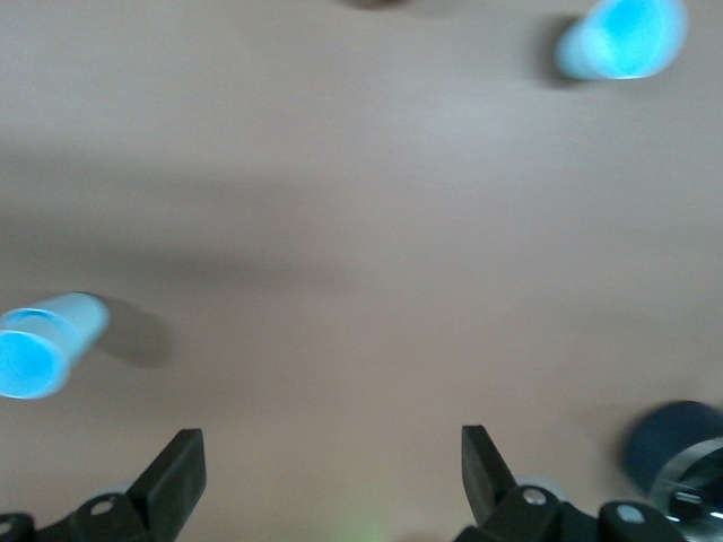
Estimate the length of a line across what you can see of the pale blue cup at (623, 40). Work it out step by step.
Actual size ≈ 14.1 cm
Endpoints: (559, 40), (684, 40)
Apparent size = 684 - 559 = 125 px
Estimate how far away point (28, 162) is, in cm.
48.9
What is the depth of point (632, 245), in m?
0.536
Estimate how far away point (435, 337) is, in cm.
56.2
